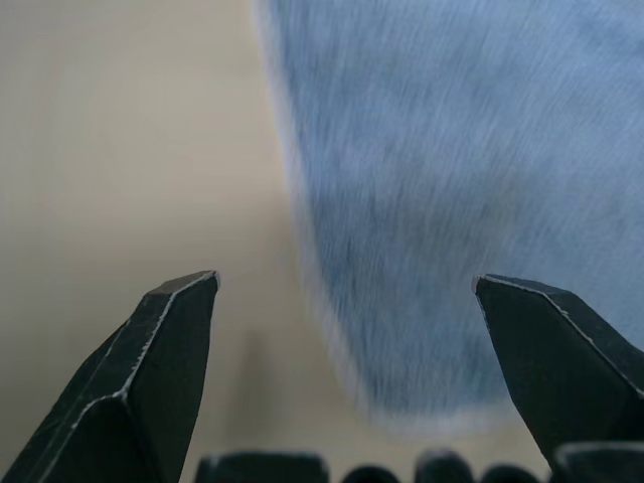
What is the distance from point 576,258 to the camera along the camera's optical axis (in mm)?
156

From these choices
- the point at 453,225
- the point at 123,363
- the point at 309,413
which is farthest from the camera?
the point at 453,225

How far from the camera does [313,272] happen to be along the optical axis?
13.9cm

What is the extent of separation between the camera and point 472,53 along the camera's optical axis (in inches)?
7.11

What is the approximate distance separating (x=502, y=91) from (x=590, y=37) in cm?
6.4

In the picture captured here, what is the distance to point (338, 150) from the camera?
0.508ft

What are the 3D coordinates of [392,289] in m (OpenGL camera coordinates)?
(0.026, -0.017, -0.141)

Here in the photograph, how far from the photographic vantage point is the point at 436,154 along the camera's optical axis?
161 mm

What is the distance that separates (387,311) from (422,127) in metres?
0.078

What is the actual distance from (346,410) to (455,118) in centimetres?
12.3

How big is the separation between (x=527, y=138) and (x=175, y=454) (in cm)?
17.3

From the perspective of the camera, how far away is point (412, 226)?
0.149 m

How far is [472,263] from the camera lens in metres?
0.148

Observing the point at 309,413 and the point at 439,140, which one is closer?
the point at 309,413

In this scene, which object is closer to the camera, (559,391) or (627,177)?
(559,391)

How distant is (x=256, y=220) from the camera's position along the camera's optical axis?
14.1 centimetres

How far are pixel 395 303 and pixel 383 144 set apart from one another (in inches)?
2.48

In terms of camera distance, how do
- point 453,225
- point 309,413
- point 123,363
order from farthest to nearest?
1. point 453,225
2. point 309,413
3. point 123,363

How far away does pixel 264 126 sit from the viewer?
15.4 cm

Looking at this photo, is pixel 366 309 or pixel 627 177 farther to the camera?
pixel 627 177

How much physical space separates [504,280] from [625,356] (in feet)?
0.099

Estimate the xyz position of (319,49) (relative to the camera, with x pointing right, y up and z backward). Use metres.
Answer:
(0.001, 0.081, -0.169)

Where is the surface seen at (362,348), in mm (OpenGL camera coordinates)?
(15, -35, -133)
